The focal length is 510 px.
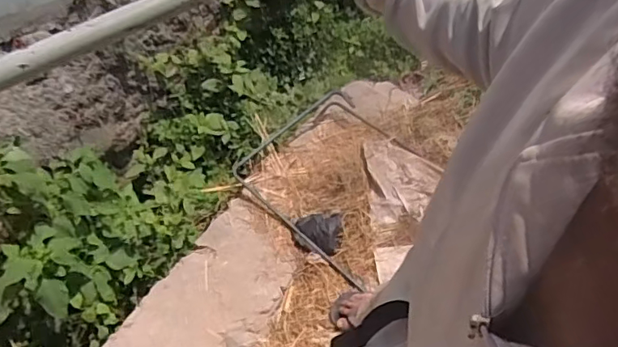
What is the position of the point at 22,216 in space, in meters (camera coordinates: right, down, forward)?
(-0.890, 0.133, 1.622)

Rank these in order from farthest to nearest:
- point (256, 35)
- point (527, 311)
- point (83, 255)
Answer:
point (256, 35)
point (83, 255)
point (527, 311)

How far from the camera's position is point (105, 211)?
5.618ft

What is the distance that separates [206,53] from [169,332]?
1305 millimetres

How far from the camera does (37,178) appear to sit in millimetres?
1537

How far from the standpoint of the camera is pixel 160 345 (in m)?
1.43

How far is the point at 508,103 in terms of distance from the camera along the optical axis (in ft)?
1.02

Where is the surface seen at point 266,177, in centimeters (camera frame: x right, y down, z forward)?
(-15.2, 1.4, 182.6)

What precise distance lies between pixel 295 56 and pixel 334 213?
1391mm

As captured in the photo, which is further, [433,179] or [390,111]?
[390,111]

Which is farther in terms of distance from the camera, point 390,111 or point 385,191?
point 390,111

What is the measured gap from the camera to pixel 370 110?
2031 mm

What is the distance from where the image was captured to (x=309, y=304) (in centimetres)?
149.5

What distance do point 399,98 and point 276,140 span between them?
56.1 cm

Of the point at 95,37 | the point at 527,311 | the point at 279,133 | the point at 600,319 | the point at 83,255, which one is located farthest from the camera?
the point at 279,133

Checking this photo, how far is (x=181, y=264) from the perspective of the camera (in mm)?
1630

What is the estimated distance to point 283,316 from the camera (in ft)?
4.85

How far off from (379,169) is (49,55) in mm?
1288

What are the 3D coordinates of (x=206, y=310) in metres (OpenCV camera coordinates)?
(-0.296, 0.394, 1.484)

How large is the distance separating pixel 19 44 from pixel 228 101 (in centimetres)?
83.6

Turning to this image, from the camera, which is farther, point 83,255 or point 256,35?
point 256,35

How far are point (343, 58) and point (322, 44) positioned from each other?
0.500ft

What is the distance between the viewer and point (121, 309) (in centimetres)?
174.3
